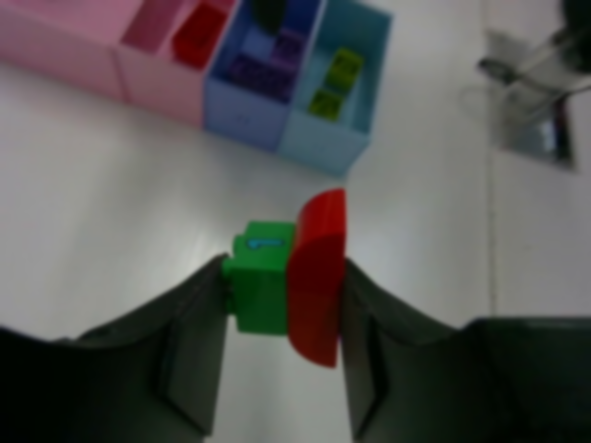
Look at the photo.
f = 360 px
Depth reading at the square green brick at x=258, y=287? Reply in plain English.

The depth of the square green brick at x=258, y=287 is 5.0 in.

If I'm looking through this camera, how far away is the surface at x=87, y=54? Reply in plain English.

Along the camera's viewing axis, the surface at x=87, y=54 is 11.6 in out.

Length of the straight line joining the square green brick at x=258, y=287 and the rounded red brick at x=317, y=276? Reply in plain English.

As the crow flies, the square green brick at x=258, y=287 to the rounded red brick at x=317, y=276 is 0.8 in.

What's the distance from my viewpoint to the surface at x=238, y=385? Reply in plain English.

The surface at x=238, y=385 lies at roughly 11.3 in from the camera.

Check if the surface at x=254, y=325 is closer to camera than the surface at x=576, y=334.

no

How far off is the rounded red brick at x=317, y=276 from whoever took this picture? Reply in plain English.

The rounded red brick at x=317, y=276 appears at a camera distance of 4.8 in.

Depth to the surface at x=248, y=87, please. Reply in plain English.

Along the camera's viewing axis, the surface at x=248, y=87 is 14.3 in out.

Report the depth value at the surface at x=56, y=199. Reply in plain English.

From where the picture was taken, the surface at x=56, y=199 is about 11.9 in away.

